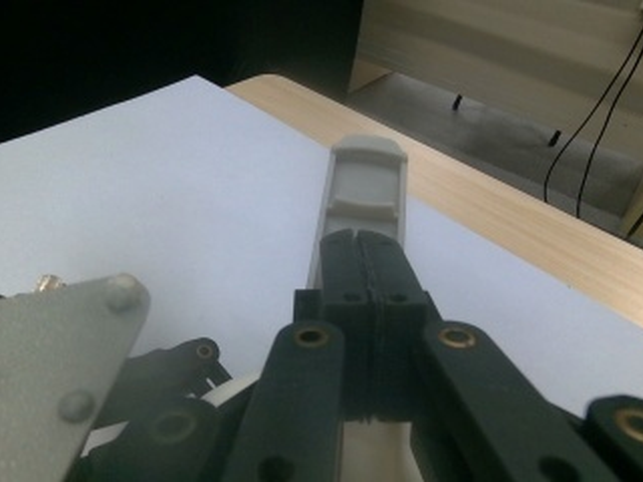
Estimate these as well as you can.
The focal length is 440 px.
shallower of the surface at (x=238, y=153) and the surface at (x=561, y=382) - the surface at (x=561, y=382)
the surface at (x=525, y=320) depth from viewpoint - 25.2 cm
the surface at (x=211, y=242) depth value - 28.2 cm
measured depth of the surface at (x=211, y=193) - 31.8 cm
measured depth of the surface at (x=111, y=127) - 37.6 cm
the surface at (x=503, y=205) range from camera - 36.3 cm
